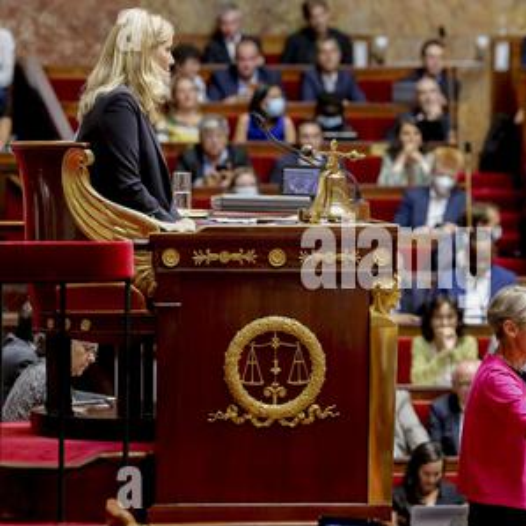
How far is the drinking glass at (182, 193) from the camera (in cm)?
929.7
